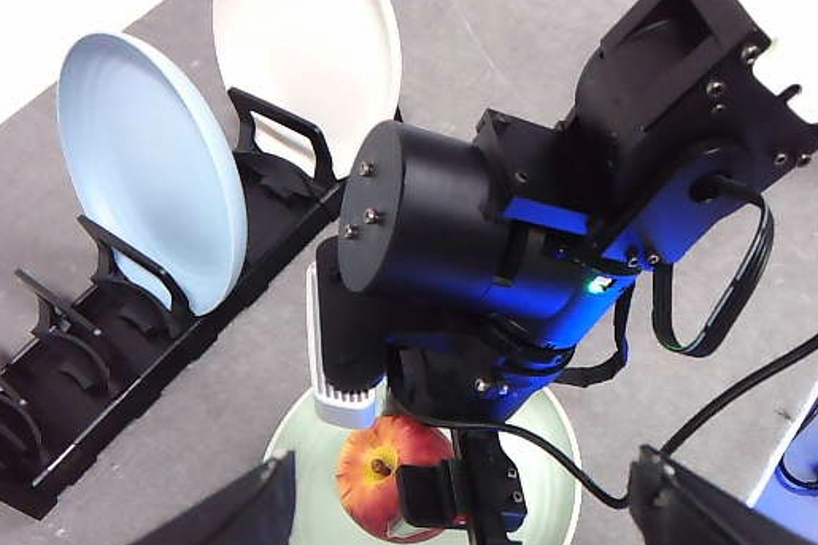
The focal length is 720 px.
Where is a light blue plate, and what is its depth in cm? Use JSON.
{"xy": [154, 169], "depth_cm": 52.8}
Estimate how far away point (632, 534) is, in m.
0.423
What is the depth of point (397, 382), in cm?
29.9
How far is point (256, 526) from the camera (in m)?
0.109
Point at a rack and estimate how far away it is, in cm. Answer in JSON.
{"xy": [40, 405], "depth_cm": 52.4}
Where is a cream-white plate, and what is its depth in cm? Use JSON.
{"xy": [307, 42], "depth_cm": 58.6}
